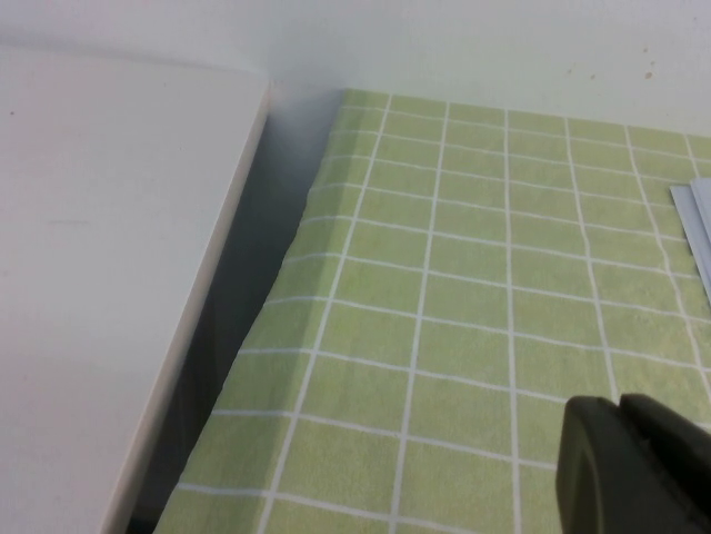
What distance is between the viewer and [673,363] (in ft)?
1.147

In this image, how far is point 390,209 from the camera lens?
445 mm

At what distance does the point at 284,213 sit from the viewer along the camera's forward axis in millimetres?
701

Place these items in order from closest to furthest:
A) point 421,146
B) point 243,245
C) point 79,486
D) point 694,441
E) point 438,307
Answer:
point 694,441 → point 79,486 → point 438,307 → point 421,146 → point 243,245

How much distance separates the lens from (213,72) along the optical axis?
598mm

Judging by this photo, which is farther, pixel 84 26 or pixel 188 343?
pixel 84 26

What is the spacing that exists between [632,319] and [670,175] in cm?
19.7

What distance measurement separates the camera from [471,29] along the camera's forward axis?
552mm

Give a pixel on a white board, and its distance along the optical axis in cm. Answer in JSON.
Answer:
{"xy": [101, 268], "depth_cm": 37.4}

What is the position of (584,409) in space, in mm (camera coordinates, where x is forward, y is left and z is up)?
(105, -36, -21)

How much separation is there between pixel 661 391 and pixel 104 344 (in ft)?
0.898

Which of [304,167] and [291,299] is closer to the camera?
[291,299]

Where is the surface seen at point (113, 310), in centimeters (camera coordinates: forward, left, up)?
(34.9, 12.3, -1.8)

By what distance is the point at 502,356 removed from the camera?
34.2 centimetres

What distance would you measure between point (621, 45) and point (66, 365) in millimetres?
475

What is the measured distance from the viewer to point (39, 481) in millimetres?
267

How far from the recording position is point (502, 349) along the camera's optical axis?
34.6cm

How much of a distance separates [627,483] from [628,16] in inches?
21.02
